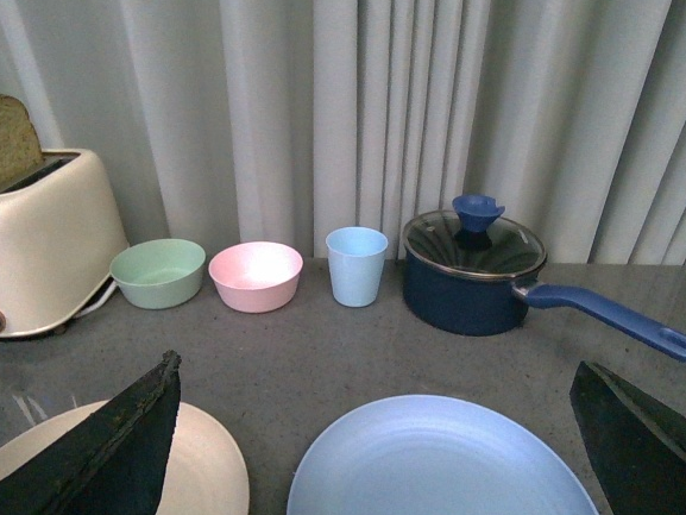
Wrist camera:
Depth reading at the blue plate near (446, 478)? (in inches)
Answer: 15.1 inches.
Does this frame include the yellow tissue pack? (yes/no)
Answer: No.
